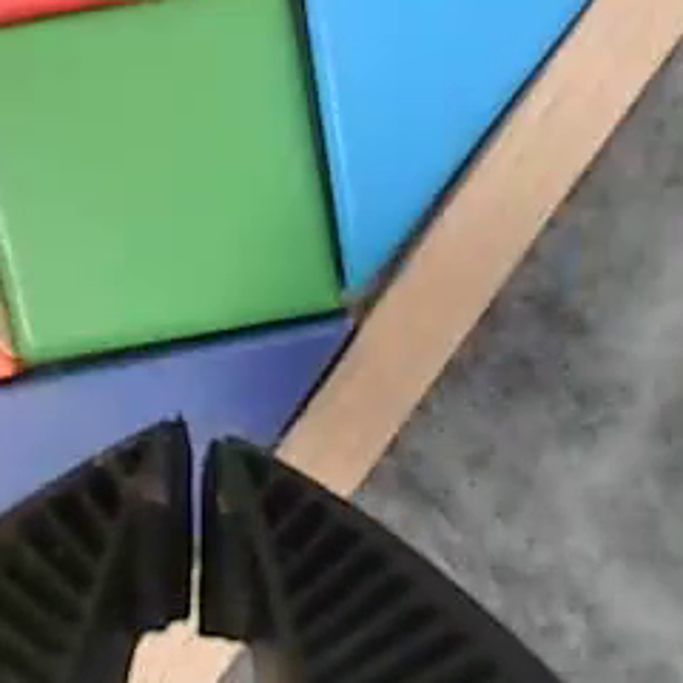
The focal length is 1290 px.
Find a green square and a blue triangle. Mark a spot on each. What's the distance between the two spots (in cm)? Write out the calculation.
Green square: at (143, 135), depth: about 14.0 cm
Blue triangle: at (428, 41), depth: about 13.7 cm
Offset in the image plane: about 3.2 cm
Depth offset = 14.0 - 13.7 = 0.3 cm
Total distance = sqrt(offset in the image plane^2 + depth offset^2) = sqrt(3.2^2 + 0.3^2) = 3.2 cm
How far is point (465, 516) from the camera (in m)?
0.151
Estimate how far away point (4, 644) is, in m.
0.095
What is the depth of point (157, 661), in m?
0.149
